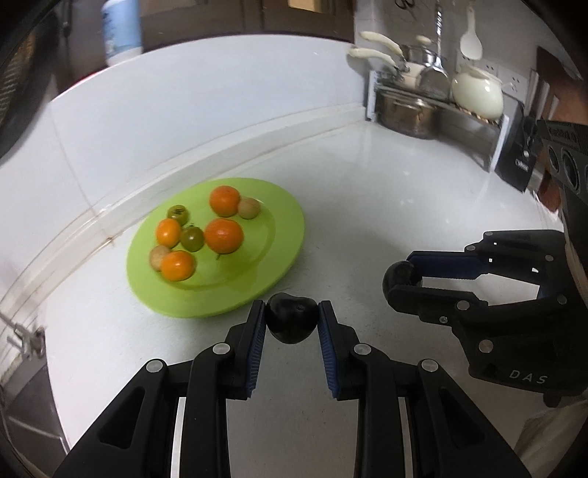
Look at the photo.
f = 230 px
point 285,239 z distance from camera:
23.3cm
range to point 255,328:
9.6cm
point 243,328 depth (from camera):
9.9cm
distance from point 255,328 to point 285,239:
14.4cm
measured depth of point 183,110:
27.1cm
farther one between point 427,258 and point 436,279:
point 436,279
measured depth of point 123,120:
21.1cm
